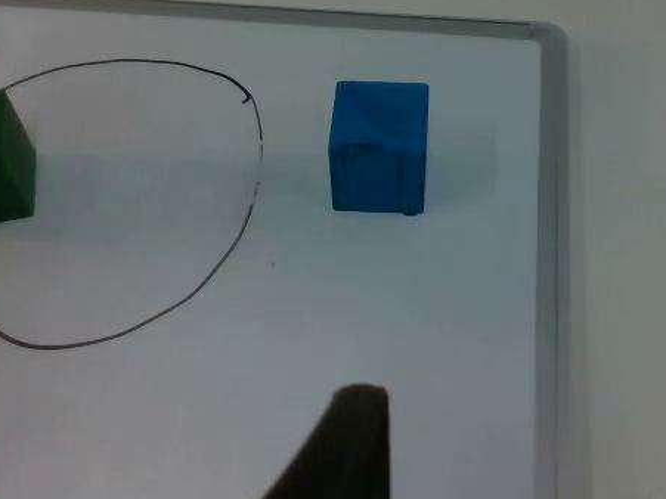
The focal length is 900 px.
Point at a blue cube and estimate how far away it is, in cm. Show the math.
Location: (380, 145)
Edge pixels: (375, 212), (380, 82)
Size in pixels = sqrt((380 - 375)^2 + (212 - 82)^2) = 130 px
Actual size ≈ 6.9 cm
Depth = focal length * actual size / size in pixels = 900 * 6.9 / 130 = 47.8 cm
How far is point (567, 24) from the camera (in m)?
0.590
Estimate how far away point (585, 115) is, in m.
0.533
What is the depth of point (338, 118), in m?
0.459
